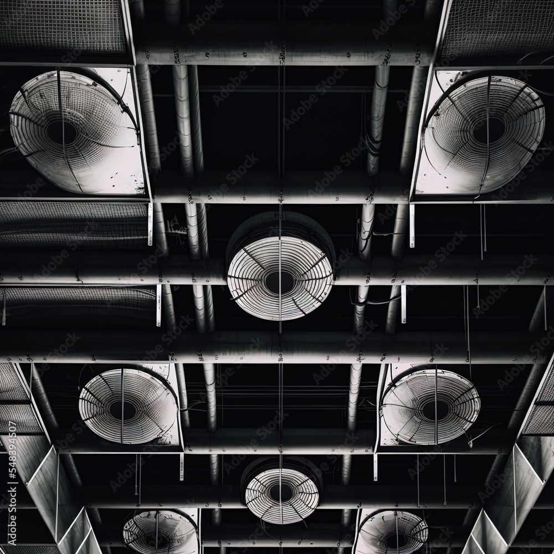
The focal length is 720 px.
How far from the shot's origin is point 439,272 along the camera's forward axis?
30.4 ft

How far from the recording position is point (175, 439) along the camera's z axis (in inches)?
434

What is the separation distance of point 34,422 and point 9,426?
1.16 feet

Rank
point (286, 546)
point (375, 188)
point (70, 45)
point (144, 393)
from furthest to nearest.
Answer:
point (286, 546) → point (144, 393) → point (375, 188) → point (70, 45)

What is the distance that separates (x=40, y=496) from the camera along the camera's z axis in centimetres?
1103

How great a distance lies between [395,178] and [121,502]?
25.1 feet

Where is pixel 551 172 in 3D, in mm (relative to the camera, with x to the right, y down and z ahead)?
(3136, -1193, 8195)

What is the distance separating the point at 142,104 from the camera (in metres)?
7.55

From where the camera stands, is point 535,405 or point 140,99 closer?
point 140,99

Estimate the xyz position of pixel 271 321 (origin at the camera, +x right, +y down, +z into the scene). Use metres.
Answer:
(-0.08, 0.65, 10.56)

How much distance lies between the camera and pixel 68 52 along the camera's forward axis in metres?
6.41

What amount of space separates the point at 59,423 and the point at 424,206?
6820 millimetres

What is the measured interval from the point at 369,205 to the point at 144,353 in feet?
12.4

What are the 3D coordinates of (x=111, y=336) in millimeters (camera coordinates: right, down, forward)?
(-2335, 838, 10094)

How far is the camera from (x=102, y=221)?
28.7ft

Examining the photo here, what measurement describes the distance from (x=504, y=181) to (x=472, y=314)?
3.54 meters

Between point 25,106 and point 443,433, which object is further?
point 443,433

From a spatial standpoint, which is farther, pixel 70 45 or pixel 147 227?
pixel 147 227

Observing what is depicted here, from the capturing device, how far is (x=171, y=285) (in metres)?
10.3

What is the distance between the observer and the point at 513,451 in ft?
37.4

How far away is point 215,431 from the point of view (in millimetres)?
11594

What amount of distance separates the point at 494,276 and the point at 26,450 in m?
7.28

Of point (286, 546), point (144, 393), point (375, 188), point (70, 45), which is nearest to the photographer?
point (70, 45)
